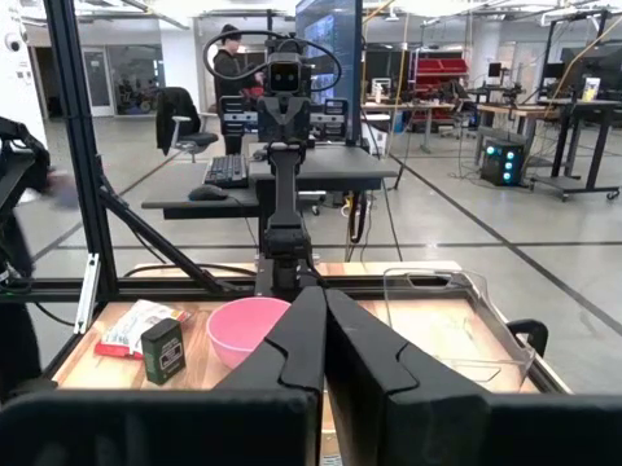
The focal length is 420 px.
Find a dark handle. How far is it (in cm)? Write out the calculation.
Position in the image: (528, 328)
Edges: (517, 321), (547, 344)
Apparent size = √((547 - 517)² + (344 - 321)²) = 38 px
True size ≈ 6.6 cm
Distance from the camera = focal length · true size / apparent size = 420 · 6.6 / 38 = 72.9 cm
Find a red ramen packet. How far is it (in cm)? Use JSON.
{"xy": [119, 344], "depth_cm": 67.7}
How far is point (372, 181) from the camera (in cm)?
128.2
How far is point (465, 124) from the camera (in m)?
5.610
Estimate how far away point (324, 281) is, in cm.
88.9
